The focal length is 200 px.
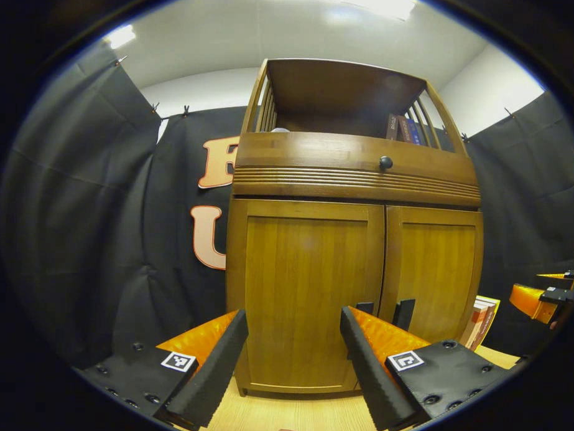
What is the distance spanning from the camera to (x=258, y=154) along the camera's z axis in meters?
0.363

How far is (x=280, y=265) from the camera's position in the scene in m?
0.332

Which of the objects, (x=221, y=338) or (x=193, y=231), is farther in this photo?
(x=193, y=231)

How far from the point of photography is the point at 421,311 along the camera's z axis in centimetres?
30.2

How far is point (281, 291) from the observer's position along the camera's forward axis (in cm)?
32.7

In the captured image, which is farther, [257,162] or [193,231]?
[193,231]

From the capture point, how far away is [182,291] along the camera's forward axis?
2.849 ft

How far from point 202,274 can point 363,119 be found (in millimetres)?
1167

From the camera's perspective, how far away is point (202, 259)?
0.856 metres

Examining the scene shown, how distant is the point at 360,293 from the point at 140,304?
911mm

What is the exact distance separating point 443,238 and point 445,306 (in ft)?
0.616

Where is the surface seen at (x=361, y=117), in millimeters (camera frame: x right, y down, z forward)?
(354, -540, 803)

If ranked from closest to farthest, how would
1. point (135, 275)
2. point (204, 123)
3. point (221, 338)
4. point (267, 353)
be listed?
point (221, 338)
point (267, 353)
point (135, 275)
point (204, 123)

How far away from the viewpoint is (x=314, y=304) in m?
0.321

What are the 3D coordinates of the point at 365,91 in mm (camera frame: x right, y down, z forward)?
(314, -582, 619)

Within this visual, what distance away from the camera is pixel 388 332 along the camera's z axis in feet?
0.299

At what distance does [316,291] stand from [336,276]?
0.155ft

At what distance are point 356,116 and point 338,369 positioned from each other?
1072mm

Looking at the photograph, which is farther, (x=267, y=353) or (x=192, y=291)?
(x=192, y=291)

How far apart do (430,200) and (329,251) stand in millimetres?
234

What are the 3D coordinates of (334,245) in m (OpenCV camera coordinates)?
(0.081, 0.058, 0.331)

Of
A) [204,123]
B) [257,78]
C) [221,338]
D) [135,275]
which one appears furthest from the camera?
[204,123]

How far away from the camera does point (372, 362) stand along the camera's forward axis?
0.210 feet
